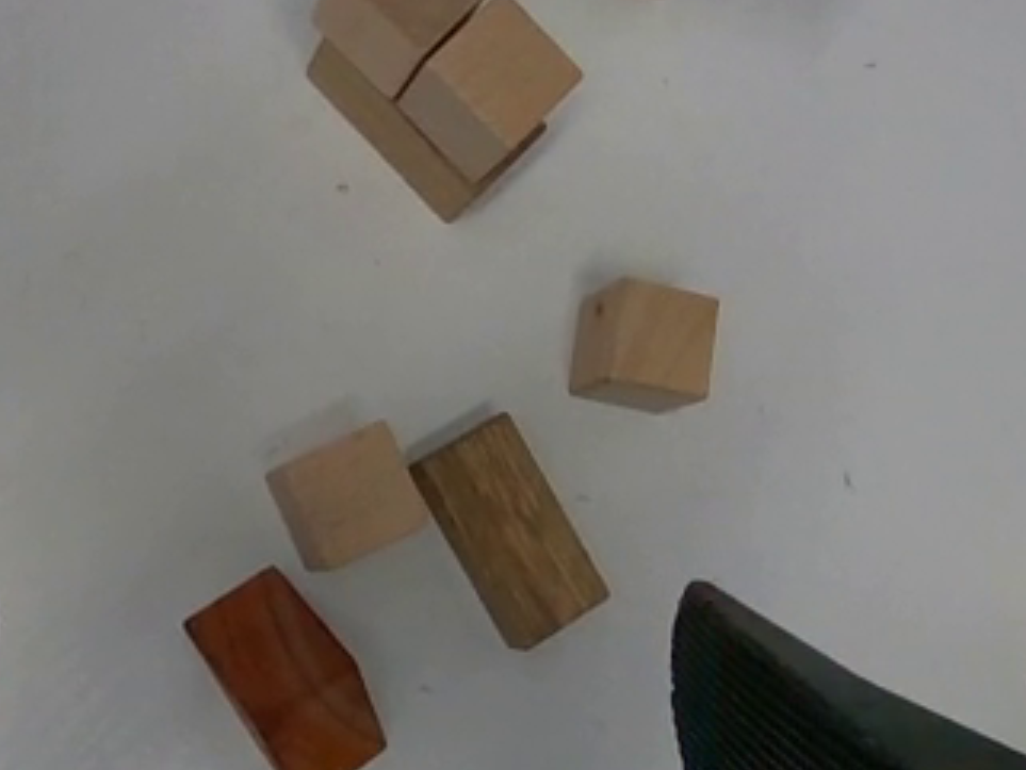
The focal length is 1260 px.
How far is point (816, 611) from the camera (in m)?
0.380
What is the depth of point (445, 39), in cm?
30.8
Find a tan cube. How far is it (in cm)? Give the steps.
Pixel: (349, 493)
Edges: (321, 441), (373, 555)
Apparent size = sqrt((373 - 321)^2 + (555 - 441)^2) = 125 px
True size: about 3.2 cm
Depth = focal length * true size / apparent size = 1260 * 3.2 / 125 = 32.3 cm
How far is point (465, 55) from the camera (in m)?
0.305
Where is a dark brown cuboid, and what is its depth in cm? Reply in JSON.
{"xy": [509, 528], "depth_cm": 34.3}
